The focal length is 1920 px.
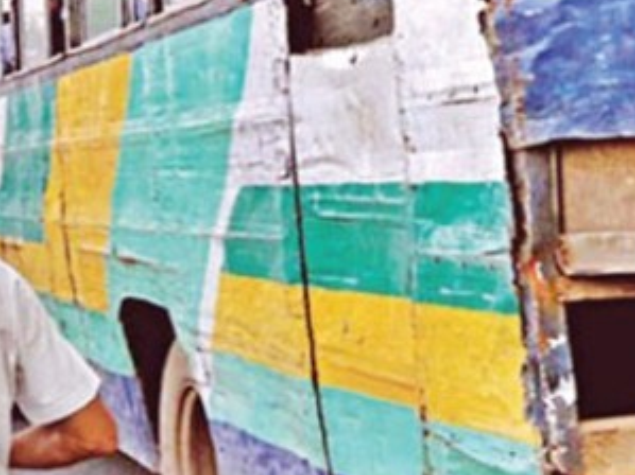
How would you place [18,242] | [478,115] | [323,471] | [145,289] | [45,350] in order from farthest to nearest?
[18,242]
[145,289]
[323,471]
[478,115]
[45,350]

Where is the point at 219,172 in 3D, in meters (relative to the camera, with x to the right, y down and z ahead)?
(-0.27, -0.18, 5.38)

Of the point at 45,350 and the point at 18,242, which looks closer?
the point at 45,350

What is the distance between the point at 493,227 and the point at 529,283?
0.14m

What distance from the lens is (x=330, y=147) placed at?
4.48 meters

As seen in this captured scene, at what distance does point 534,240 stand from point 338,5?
1.50 m

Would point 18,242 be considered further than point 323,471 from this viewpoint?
Yes

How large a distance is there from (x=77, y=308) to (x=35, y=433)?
4.39m

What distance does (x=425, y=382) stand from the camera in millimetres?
4012

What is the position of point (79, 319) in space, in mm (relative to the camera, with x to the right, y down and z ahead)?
(-926, 320, 7516)

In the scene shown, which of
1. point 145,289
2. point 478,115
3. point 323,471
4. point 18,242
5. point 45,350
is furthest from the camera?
point 18,242

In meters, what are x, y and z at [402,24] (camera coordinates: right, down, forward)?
(0.17, -0.44, 3.95)

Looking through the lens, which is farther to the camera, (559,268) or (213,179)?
(213,179)

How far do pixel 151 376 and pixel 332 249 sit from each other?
2.43 metres

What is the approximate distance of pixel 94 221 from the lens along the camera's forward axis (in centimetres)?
708

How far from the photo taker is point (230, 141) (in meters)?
5.27

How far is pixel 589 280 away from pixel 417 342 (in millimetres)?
619

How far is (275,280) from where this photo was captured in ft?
16.3

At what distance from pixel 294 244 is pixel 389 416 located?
2.31 ft

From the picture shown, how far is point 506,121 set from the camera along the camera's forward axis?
3.56 m

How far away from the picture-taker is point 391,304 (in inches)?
164

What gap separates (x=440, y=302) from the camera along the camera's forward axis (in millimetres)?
3895

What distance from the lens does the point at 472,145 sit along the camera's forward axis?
3.68 m
